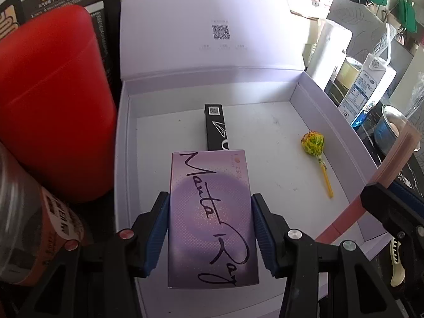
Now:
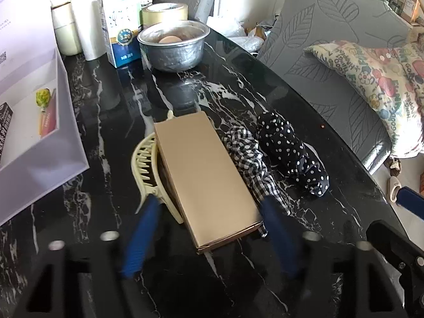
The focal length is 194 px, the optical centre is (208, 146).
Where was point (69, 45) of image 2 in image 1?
hidden
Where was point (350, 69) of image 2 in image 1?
out of view
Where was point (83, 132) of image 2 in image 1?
hidden
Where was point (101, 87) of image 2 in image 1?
hidden
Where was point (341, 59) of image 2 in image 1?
out of view
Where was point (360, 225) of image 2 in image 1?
out of view
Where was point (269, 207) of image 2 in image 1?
on the gripper
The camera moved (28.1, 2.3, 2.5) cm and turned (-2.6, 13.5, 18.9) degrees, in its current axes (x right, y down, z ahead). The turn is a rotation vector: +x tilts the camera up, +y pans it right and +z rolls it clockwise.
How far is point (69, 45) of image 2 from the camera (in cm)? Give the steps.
Same point in image 1: hidden, so can't triangulate
Depth by eye ≈ 26.7 cm
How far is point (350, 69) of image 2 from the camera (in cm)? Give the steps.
Same point in image 1: out of view, so can't triangulate
Depth by eye ≈ 23.5 cm
